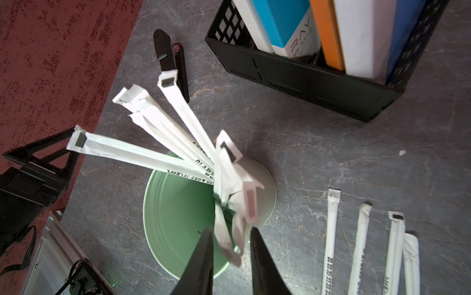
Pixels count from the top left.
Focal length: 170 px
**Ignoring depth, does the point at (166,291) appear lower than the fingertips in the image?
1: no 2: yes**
2

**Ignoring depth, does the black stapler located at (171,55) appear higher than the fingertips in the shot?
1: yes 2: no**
1

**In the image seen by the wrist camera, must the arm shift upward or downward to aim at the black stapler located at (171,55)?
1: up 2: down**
1

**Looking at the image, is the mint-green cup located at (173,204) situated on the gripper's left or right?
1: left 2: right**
1

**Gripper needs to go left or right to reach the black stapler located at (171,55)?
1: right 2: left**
2

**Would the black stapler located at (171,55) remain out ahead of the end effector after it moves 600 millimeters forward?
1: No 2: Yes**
1

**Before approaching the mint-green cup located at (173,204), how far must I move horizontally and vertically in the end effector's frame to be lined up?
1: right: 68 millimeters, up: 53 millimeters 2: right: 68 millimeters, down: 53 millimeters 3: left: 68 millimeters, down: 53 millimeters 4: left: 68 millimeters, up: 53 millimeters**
3

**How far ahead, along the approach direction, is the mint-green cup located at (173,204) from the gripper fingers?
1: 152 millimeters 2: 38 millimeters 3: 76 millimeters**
3

